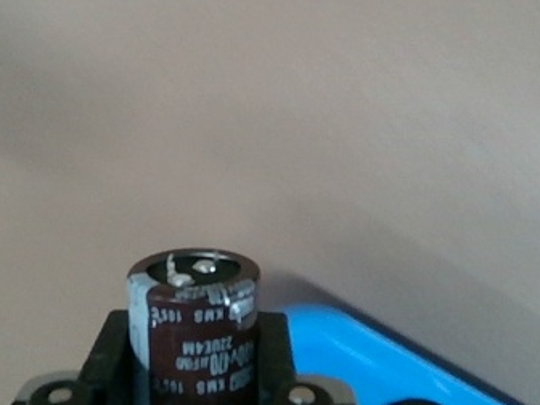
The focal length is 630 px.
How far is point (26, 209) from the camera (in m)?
0.306
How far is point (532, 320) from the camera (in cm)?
32.6
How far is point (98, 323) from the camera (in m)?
0.319
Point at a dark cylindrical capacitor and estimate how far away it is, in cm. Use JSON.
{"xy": [192, 294], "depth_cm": 13.0}
